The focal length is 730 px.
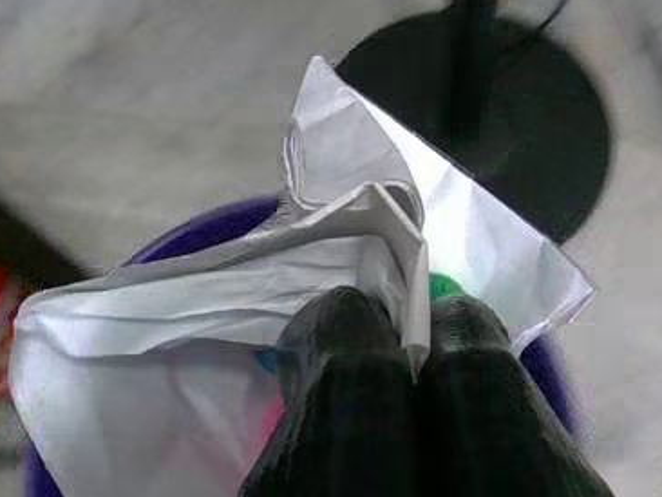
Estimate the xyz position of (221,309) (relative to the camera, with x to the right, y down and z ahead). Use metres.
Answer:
(-0.018, 0.010, 0.119)

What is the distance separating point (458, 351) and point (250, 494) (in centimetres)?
2.6

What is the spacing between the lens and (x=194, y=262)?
12.5 centimetres

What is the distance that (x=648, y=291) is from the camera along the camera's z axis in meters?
0.637

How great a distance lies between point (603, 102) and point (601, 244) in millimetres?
140

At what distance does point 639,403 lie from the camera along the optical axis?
1.984 ft

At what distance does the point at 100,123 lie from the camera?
0.774 metres

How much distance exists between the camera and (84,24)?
815 mm

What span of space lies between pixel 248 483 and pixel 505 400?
0.081 feet

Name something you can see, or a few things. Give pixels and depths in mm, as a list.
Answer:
- crumpled white paper [230, 318]: 118 mm

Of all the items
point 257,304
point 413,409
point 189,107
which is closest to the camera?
point 413,409

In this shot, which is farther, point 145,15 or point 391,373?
point 145,15

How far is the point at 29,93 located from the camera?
0.792 metres

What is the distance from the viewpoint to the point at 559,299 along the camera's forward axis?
120mm

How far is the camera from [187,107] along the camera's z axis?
773 mm

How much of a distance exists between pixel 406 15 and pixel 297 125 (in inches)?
27.35

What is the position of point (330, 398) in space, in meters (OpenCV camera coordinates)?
(0.000, 0.014, 0.066)

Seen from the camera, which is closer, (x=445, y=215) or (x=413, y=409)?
(x=413, y=409)
